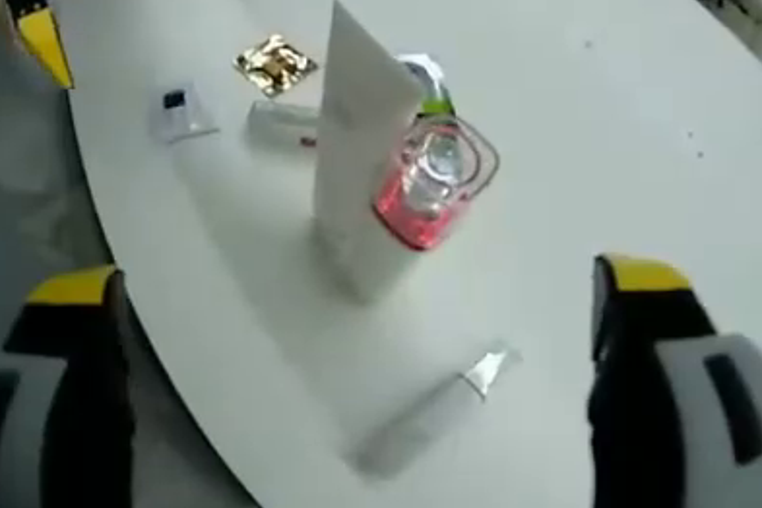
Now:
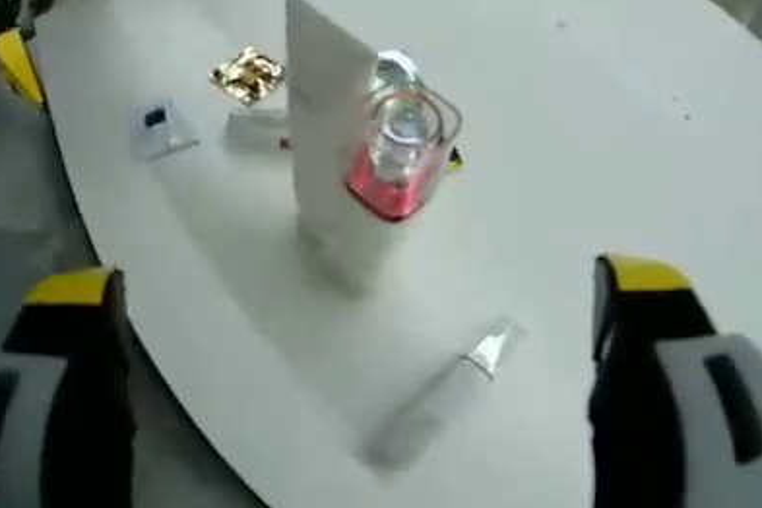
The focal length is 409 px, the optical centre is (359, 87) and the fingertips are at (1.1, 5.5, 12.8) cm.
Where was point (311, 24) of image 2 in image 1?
[355, 41]
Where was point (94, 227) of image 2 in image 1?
[100, 201]
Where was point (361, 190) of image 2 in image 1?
[386, 213]
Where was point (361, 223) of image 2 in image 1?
[381, 243]
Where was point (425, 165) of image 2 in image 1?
[456, 205]
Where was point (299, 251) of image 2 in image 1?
[312, 254]
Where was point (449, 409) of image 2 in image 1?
[441, 425]
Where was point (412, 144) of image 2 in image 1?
[446, 182]
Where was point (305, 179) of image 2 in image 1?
[329, 189]
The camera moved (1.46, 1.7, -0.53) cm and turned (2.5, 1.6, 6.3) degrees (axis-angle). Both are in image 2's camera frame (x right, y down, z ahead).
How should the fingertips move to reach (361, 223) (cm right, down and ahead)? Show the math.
Same point in image 1: (381, 243)
Lens distortion: too large to triangulate
Depth ≈ 19.1 cm
Right of the camera ≈ 0.1 cm
Down from the camera ≈ 6.6 cm
Offset = (right, down, depth) − fingertips = (0.1, 6.6, 19.1) − (1.1, 5.5, 12.8) = (-1.0, 1.1, 6.3) cm
Between the fingers? no
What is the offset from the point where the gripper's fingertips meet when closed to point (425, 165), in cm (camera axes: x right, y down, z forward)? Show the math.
Same point in image 1: (456, 205)
Lens distortion: small
With the camera's turn undone = (456, 205) rotated by (-2.5, -1.6, -6.3) degrees = (459, 213)
Disparity in y = 213 − 165 = 48 px
Pixels from centre = 213 − 87 = 126 px
Depth = (focal length × move down − pixels from centre × move ahead) / disparity = (409 × 1.7 − 126 × (-0.53)) / 48 = (695.3 − (-66.78)) / 48 = 762.08 / 48 = 15.9 cm
Right of the camera = (x − centre x) × depth / focal length = (425 − 359) × 15.9 / 409 = 2.6 cm
Down from the camera = (y − centre y) × depth / focal length = (165 − 87) × 15.9 / 409 = 3.0 cm
Offset = (right, down, depth) − fingertips = (2.6, 3.0, 15.9) − (1.1, 5.5, 12.8) = (1.5, -2.5, 3.1) cm
Between the fingers? no
